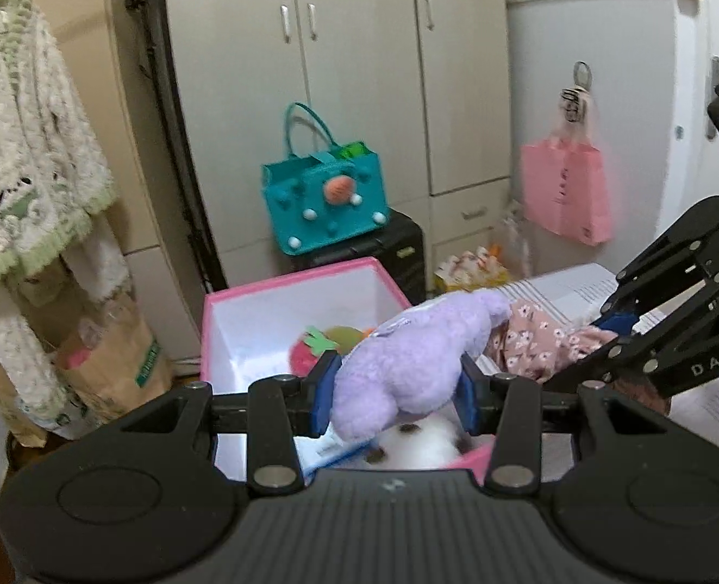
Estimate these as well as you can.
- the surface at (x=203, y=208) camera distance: 109.9cm
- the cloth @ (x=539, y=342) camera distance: 18.3cm
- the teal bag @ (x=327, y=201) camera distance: 94.6cm
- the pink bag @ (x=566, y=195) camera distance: 102.5cm
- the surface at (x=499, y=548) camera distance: 4.3cm
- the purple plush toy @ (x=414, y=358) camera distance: 12.8cm
